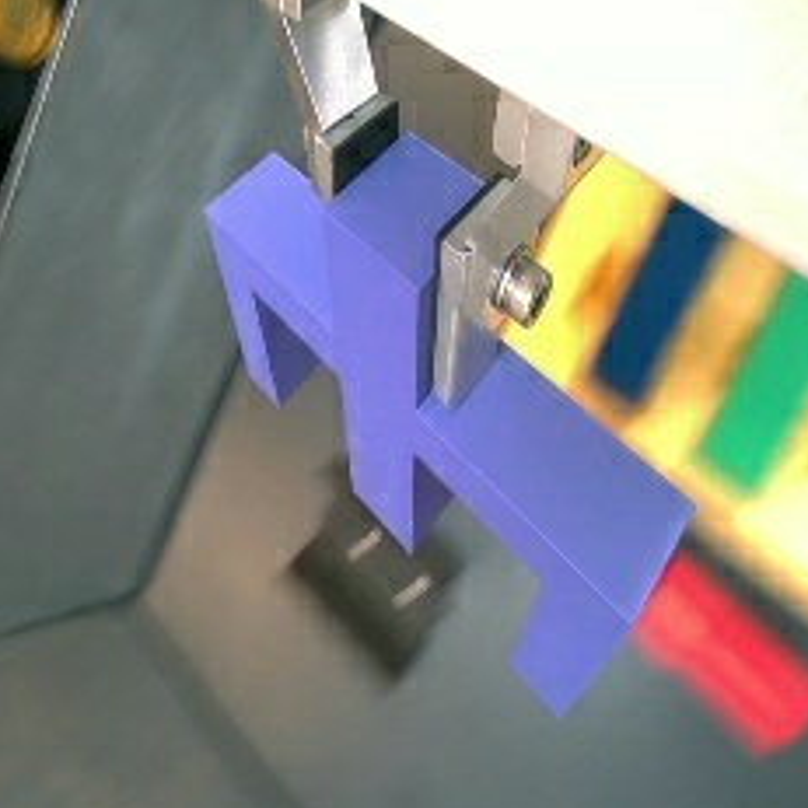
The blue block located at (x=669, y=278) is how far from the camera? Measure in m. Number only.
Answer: 0.320
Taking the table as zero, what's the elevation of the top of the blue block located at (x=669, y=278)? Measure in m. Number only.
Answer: 0.080
